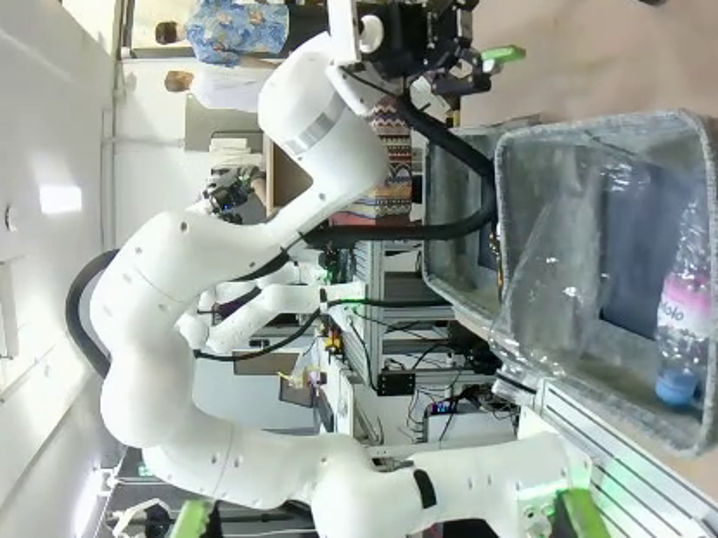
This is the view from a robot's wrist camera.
<question>Work out how far the spot at (64, 113) is from the camera's viewpoint. Roughly is fine. Reply in plain English.</question>
<answer>The spot at (64, 113) appears at a camera distance of 4.2 m.</answer>
<question>Distance of the spot at (417, 421) from the lens? Roughly is fine. Reply in plain English.</question>
<answer>Looking through the camera, the spot at (417, 421) is about 2.5 m away.</answer>
<question>From this vantage point, how far off is the spot at (11, 518)? Roughly is fine. Reply in plain English.</question>
<answer>The photo places the spot at (11, 518) at a depth of 2.8 m.</answer>
<question>What's the depth of the spot at (398, 127) in this frame? Roughly is fine. Reply in plain English.</question>
<answer>Looking through the camera, the spot at (398, 127) is about 2.1 m away.</answer>
